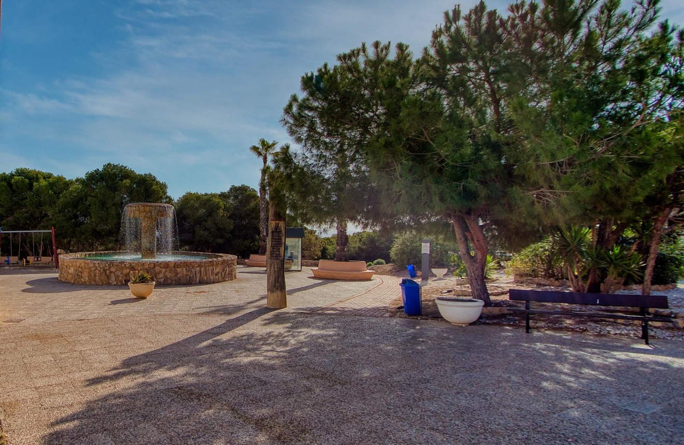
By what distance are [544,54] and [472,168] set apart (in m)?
2.48

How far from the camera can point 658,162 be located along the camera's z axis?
648cm

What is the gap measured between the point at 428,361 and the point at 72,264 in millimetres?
13343

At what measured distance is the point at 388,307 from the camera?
10672mm

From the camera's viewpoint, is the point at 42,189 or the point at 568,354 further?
the point at 42,189

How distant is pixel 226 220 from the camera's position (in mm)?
29438

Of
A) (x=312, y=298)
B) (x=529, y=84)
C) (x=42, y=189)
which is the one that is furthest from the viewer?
(x=42, y=189)

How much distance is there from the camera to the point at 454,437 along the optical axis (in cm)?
330

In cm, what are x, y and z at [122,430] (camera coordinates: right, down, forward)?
(-175, 165, 332)

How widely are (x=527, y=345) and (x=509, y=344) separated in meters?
0.28

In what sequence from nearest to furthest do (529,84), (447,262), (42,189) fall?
1. (529,84)
2. (447,262)
3. (42,189)

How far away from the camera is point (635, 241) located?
38.3 feet

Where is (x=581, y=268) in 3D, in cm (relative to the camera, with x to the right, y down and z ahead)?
(662, 126, 1155)

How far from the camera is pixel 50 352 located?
5746 millimetres

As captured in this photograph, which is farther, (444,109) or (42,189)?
(42,189)

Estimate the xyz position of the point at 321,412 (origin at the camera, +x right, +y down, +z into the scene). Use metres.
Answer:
(-0.19, 1.72, 3.76)

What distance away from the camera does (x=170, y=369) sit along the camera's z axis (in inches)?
199

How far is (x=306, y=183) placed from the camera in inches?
366

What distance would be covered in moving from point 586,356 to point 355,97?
6040 mm

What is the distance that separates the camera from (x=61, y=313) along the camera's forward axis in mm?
8750

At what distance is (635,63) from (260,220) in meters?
23.2

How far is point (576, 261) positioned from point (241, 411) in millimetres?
10622

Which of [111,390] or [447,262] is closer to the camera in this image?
[111,390]
